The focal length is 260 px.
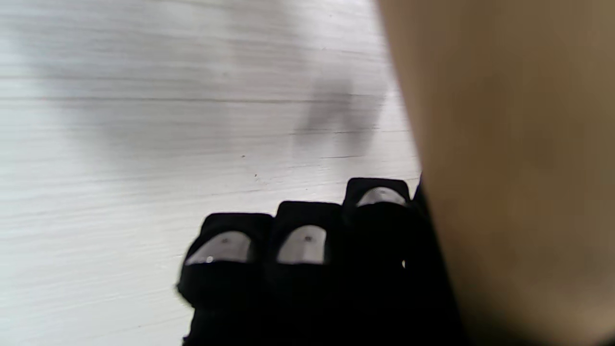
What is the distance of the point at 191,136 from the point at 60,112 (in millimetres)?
46

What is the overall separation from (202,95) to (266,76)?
29 millimetres

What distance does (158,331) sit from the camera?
0.22 meters

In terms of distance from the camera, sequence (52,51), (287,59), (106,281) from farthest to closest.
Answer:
1. (106,281)
2. (287,59)
3. (52,51)

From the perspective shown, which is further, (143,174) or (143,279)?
(143,279)

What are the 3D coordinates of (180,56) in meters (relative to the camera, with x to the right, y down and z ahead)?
(-0.051, -0.044, 0.099)

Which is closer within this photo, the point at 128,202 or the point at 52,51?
the point at 52,51

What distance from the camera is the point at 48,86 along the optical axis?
0.09 m

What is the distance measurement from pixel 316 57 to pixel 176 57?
2.32 inches

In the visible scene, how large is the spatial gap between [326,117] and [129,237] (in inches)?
5.13

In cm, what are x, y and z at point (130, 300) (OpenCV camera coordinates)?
(-12.8, 9.0, 18.2)

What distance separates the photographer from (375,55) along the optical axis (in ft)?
0.44

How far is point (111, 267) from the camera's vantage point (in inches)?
6.17

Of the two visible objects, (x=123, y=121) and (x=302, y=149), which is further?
(x=302, y=149)

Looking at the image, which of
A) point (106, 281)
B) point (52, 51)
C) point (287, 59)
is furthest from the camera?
point (106, 281)

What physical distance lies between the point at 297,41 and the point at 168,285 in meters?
0.18

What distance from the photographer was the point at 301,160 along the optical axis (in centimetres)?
16.2

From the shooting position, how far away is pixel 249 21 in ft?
0.33

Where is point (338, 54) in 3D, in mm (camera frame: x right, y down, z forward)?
(12, -56, 124)

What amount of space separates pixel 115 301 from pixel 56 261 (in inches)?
2.20

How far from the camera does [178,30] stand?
9.3 cm

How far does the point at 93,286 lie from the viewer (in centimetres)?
16.0

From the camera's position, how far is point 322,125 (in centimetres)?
15.0
